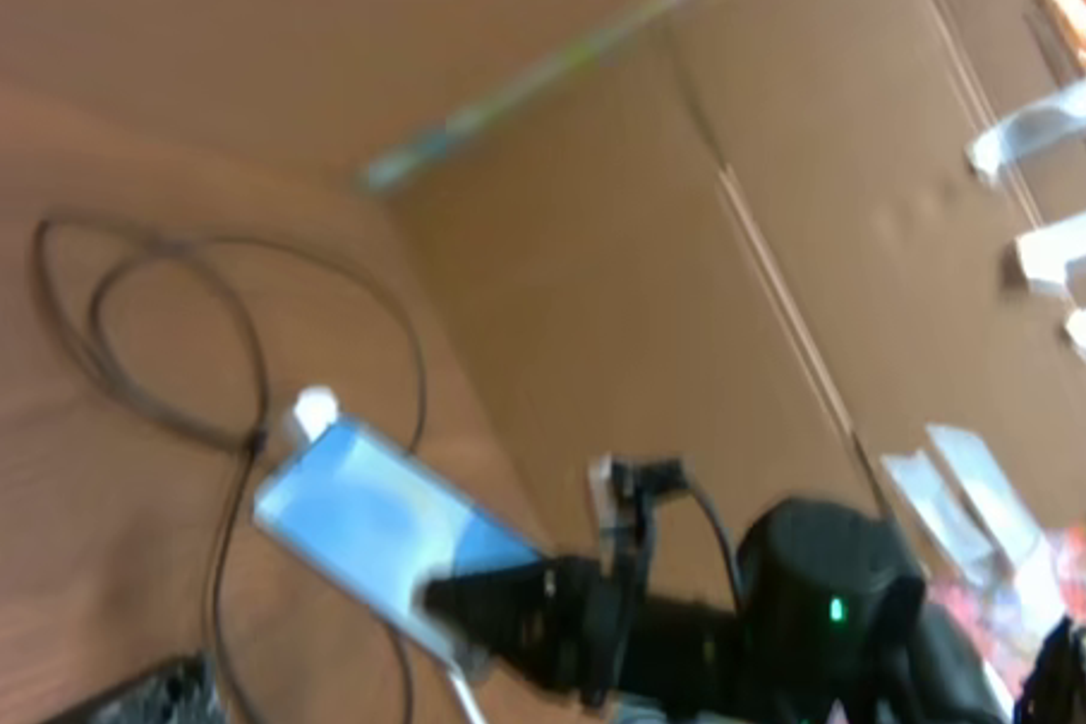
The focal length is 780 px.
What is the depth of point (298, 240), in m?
0.849
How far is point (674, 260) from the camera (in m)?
1.030
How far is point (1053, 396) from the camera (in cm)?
95.9
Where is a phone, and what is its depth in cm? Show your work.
Location: (356, 507)
Edge pixels: (348, 594), (435, 476)
Span in pixels = sqrt((435 - 348)^2 + (594 - 476)^2) = 147 px
True span: about 7.7 cm
Depth = focal length * true span / span in pixels = 780 * 7.7 / 147 = 40.9 cm
